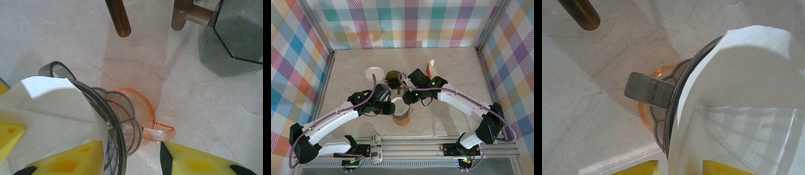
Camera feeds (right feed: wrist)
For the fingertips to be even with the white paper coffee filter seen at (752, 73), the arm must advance 3 centimeters.
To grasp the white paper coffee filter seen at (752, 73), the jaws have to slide right.
